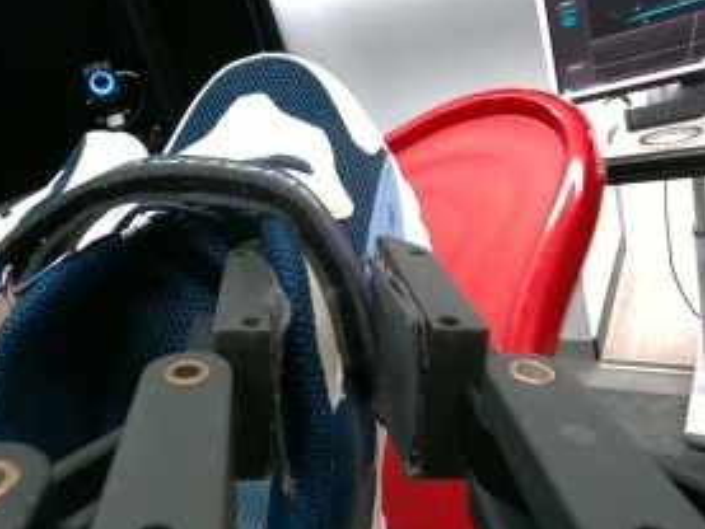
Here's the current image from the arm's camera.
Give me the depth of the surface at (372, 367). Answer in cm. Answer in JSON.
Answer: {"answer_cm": 9.7}
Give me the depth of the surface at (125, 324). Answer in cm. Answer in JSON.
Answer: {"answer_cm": 11.4}
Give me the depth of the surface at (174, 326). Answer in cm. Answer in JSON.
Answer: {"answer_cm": 11.5}
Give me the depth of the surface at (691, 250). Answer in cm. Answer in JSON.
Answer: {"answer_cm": 163.0}
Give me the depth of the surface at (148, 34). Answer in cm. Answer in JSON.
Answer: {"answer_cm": 137.4}
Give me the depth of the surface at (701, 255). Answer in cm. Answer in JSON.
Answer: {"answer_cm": 155.3}
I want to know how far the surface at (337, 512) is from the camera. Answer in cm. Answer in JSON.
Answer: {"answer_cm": 9.3}
